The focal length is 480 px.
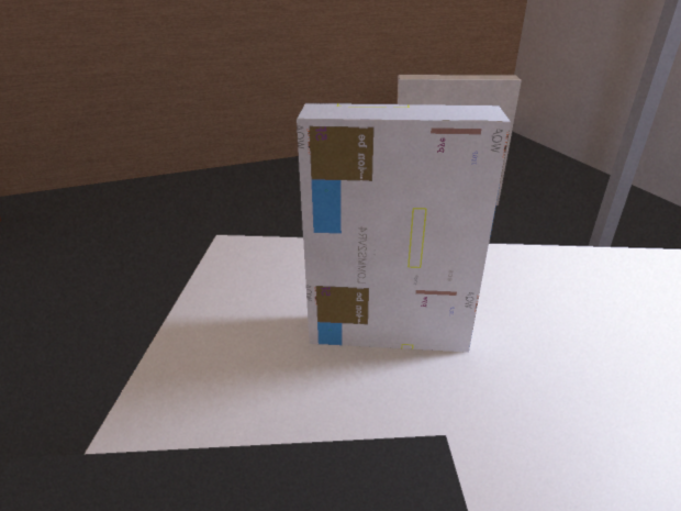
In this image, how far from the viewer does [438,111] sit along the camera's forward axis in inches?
18.77

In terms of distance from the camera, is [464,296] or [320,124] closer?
[320,124]

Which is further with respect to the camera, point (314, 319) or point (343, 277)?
point (314, 319)

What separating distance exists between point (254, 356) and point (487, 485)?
0.986 ft

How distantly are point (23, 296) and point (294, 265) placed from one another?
2.002 metres

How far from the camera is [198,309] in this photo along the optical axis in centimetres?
67.7

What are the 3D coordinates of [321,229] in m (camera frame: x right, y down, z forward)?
(-0.021, -0.029, 0.523)

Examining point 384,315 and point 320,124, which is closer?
point 320,124

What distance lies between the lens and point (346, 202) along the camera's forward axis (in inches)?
19.81

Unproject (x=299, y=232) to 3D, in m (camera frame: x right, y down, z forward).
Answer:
(-0.233, -0.130, 2.694)

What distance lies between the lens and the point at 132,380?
1.843 ft

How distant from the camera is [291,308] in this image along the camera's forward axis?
677 mm

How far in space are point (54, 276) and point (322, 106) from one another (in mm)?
2318

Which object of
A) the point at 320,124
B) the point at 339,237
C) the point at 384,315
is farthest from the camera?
the point at 384,315

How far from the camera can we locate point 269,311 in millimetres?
671

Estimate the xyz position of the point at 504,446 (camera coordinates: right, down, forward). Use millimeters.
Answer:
(167, 194, 483)

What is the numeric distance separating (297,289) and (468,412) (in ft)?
1.011

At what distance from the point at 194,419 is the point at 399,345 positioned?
256mm

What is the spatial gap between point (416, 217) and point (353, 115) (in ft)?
0.407

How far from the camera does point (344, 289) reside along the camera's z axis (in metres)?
0.563

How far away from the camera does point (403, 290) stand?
1.827 ft

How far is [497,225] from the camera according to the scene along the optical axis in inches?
107.94

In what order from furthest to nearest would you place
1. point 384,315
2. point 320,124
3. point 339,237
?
1. point 384,315
2. point 339,237
3. point 320,124
